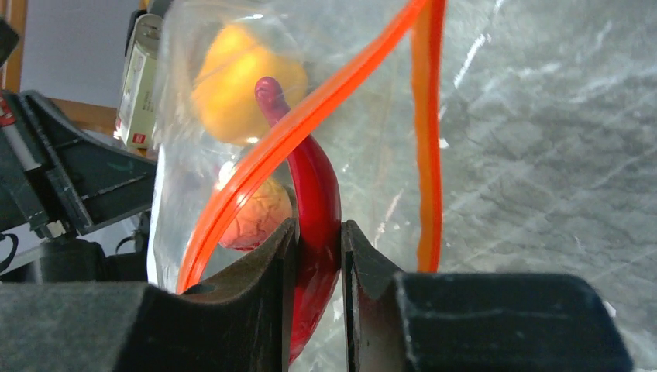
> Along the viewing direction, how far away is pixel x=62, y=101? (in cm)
44.5 cm.
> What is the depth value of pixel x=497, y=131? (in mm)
181 mm.
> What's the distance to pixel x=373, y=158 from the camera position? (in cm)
23.4 cm.
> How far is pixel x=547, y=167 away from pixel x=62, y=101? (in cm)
55.7 cm.
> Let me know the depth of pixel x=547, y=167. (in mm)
166 mm.
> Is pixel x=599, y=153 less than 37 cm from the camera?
Yes.
